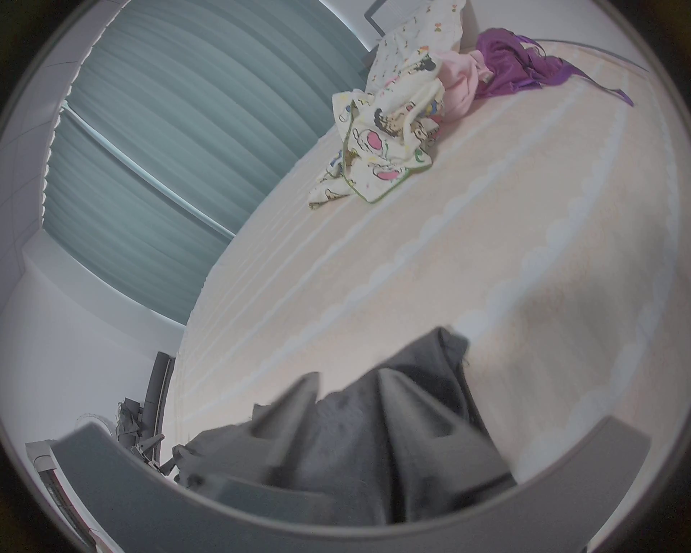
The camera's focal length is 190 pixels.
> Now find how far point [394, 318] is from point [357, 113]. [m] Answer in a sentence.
In the real scene, point [357, 113] and point [394, 318] are separated by 0.30 m, point to point.
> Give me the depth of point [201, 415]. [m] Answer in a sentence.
Seen from the camera, point [201, 415] lies at a depth of 0.26 m.
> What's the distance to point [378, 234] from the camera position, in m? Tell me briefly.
The image puts point [378, 234] at a depth of 0.18 m.
